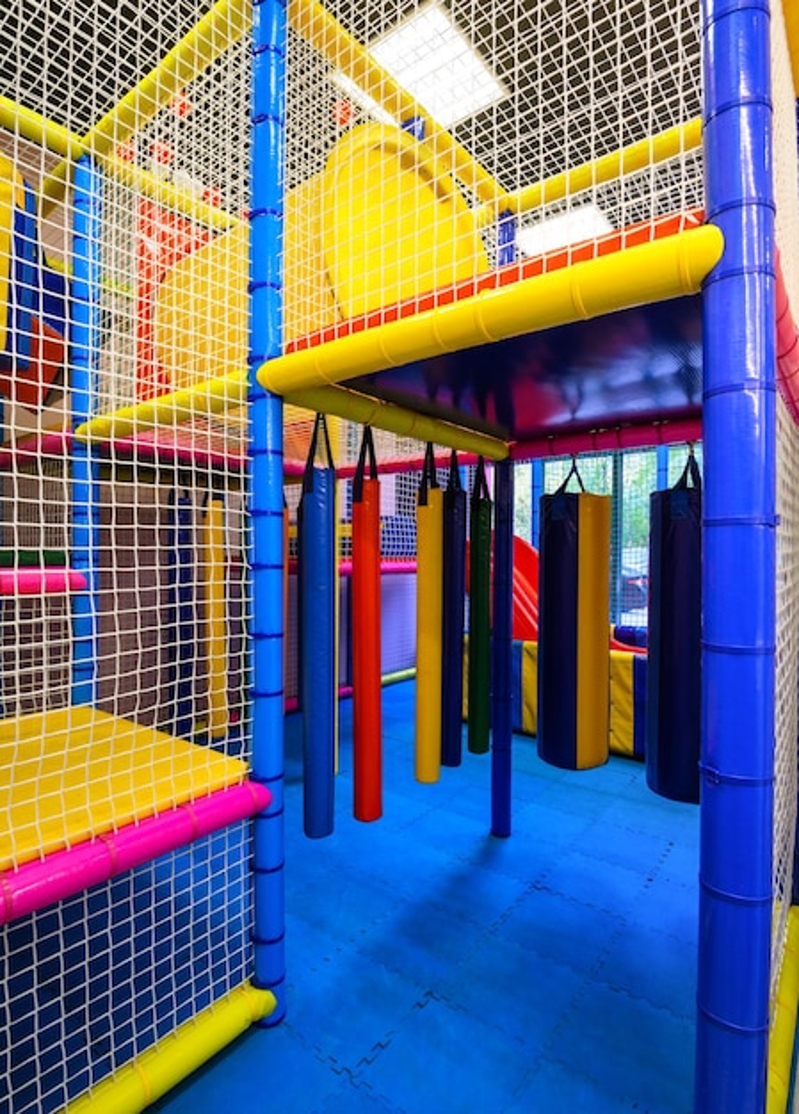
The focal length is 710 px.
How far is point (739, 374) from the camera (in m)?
1.26
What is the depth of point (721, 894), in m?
1.30
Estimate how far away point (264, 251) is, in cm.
188.1
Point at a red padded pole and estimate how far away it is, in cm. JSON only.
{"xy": [367, 648], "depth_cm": 196.5}
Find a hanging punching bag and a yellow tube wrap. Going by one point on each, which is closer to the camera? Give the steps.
Hanging punching bag: at (319, 632), depth ≈ 191.6 cm
Yellow tube wrap: at (508, 310), depth ≈ 142.2 cm
Depths: 142.2 < 191.6
Closer: yellow tube wrap
